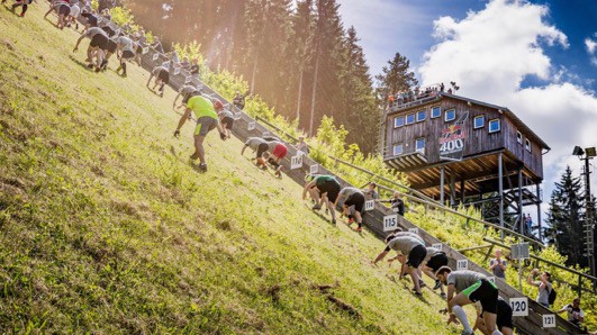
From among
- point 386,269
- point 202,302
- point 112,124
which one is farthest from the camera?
point 386,269

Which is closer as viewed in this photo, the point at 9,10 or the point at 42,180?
the point at 42,180

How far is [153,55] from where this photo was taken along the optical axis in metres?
28.4

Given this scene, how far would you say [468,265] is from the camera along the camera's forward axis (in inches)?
604

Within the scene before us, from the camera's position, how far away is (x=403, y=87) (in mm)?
64951

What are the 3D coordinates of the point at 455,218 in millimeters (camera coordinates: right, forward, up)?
(7540, 22259, -2455)

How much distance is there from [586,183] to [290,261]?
35061 mm

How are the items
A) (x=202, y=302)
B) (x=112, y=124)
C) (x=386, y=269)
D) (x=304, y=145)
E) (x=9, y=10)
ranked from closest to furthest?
(x=202, y=302), (x=112, y=124), (x=386, y=269), (x=9, y=10), (x=304, y=145)

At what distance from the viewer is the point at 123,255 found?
17.2ft

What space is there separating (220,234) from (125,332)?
3.36 metres

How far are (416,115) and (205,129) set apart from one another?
117ft

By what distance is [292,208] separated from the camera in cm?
1283

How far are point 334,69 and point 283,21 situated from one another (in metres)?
11.4

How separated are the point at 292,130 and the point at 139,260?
2455 centimetres

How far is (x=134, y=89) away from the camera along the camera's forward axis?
17.0 metres

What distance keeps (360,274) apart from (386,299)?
0.93m

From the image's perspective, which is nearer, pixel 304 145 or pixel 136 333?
pixel 136 333

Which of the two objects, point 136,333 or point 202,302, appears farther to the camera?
point 202,302

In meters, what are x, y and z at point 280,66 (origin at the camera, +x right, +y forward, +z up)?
(-2.44, 60.92, 13.49)

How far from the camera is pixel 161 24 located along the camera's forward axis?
58.9 m

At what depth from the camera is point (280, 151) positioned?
17329 millimetres

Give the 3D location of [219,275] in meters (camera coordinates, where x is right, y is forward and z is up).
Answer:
(-1.07, 6.15, -1.48)

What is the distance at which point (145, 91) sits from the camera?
18.3m
